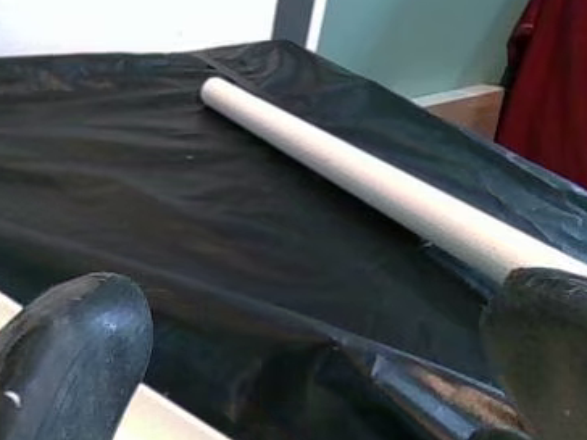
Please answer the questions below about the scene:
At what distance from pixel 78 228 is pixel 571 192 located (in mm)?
436

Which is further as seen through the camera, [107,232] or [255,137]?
[255,137]

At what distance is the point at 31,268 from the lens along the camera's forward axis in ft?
1.073

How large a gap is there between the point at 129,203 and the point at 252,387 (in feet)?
0.564

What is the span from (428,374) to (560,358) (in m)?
0.249

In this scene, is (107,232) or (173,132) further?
(173,132)

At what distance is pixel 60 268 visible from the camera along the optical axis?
1.093 feet

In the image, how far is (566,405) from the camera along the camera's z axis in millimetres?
81

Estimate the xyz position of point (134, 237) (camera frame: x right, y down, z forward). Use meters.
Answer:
(-0.092, 0.010, 0.378)

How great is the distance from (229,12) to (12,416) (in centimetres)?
84.8

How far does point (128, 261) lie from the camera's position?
35.3 cm

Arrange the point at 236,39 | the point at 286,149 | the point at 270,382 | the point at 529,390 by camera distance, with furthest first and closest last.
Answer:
1. the point at 236,39
2. the point at 286,149
3. the point at 270,382
4. the point at 529,390

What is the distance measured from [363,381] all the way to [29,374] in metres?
0.256

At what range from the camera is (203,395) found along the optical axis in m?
0.280

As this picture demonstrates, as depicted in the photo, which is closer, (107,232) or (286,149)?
(107,232)

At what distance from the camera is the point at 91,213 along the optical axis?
1.283 ft

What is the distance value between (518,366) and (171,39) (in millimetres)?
783

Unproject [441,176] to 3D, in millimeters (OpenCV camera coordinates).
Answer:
(125, -36, 568)

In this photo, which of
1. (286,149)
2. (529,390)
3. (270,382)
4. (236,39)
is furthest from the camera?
(236,39)

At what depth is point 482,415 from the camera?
0.300 m

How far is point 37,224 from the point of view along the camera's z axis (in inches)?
14.40

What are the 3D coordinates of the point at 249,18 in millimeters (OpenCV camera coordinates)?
(-59, -263, 879)

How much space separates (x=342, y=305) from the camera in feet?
1.188
